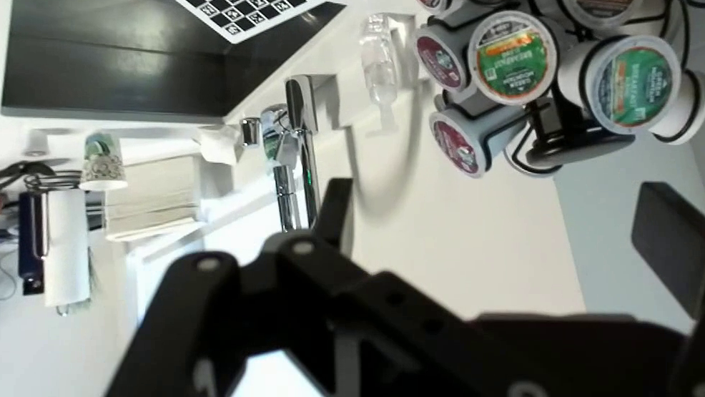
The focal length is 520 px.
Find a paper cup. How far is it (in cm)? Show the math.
Pixel: (103, 165)
Edge pixels: (103, 132), (103, 190)
Size in pixels = 190 - 132 = 58 px
Actual size ~ 11.7 cm
Distance from the camera = focal length * actual size / size in pixels = 520 * 11.7 / 58 = 104.9 cm
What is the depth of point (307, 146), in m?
0.969
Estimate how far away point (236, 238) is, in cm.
160.6
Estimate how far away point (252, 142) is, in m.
1.162
